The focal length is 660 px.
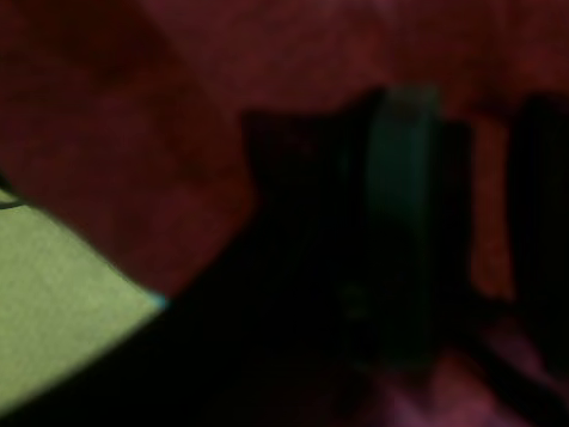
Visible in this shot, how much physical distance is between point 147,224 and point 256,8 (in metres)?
0.04

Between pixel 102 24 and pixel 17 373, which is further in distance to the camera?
pixel 17 373

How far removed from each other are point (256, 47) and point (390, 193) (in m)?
0.04

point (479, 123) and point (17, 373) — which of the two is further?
point (17, 373)

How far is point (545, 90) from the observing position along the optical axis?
94 mm

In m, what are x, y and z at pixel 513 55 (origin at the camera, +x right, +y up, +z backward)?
(0.035, 0.024, -0.095)

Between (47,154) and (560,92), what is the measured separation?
0.08 meters

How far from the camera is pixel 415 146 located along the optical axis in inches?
3.30

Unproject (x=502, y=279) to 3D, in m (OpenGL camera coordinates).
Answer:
(0.035, -0.011, -0.101)

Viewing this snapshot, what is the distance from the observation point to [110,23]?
112mm

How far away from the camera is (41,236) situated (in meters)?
0.94

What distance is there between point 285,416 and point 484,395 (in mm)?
40

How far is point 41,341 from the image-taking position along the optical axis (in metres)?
0.99

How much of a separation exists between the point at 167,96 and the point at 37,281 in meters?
0.90

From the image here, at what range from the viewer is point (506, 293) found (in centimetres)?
10.1

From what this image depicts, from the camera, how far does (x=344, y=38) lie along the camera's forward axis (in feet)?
0.33

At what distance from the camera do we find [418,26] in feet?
0.32

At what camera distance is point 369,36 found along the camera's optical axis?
0.10 meters

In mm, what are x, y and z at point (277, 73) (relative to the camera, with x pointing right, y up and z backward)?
(0, 22, -105)
